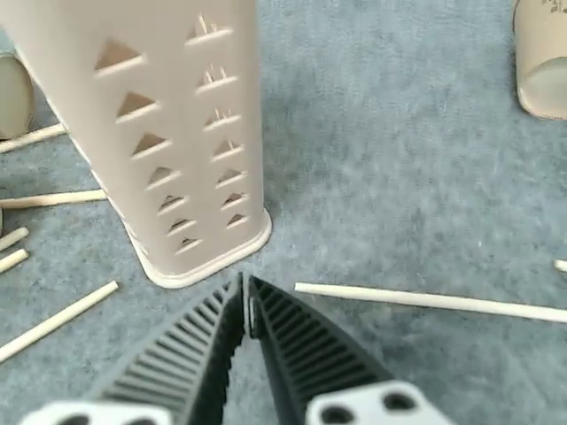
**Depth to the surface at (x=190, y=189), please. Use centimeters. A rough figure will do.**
14 cm

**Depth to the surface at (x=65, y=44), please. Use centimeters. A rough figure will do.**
9 cm

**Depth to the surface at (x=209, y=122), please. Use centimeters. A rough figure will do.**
12 cm

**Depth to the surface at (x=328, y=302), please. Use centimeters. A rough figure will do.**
18 cm

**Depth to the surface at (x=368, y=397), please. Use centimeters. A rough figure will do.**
7 cm

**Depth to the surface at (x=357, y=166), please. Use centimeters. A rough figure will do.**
22 cm

